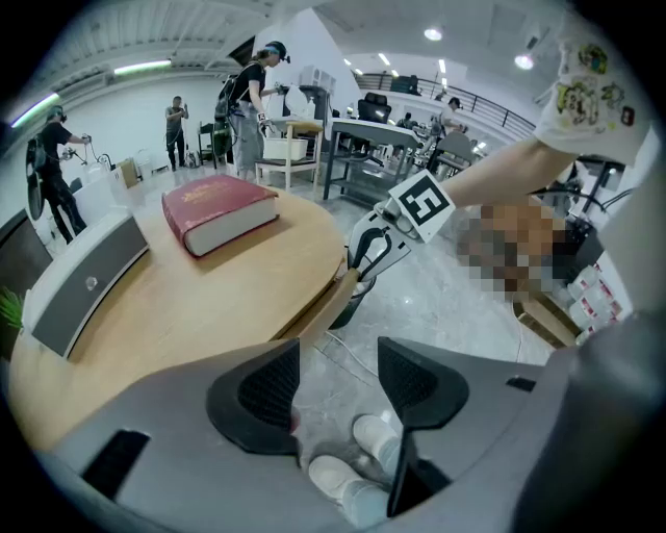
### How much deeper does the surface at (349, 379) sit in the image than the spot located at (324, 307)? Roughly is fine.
About 0.28 m.

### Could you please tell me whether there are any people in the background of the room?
Yes, there are several people in the background.

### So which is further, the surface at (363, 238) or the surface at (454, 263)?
The surface at (454, 263).

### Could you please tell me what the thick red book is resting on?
The light wooden table.

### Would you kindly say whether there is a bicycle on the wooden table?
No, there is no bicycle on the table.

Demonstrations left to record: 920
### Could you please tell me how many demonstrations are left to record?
There are 920 demonstrations left to record.

